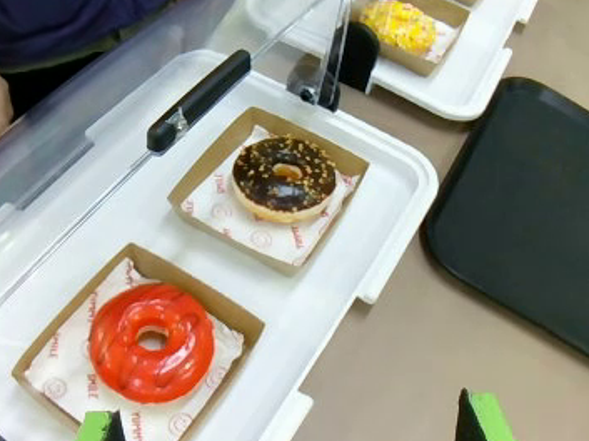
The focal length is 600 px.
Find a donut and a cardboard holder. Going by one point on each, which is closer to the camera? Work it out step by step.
Donut: pixel (142, 375), depth ≈ 40.5 cm
Cardboard holder: pixel (351, 166), depth ≈ 56.3 cm
Depths: 40.5 < 56.3
Answer: donut
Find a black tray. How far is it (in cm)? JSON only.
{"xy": [551, 216], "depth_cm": 58.1}
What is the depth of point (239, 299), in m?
0.487
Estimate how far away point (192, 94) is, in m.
0.331
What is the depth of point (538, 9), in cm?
83.0
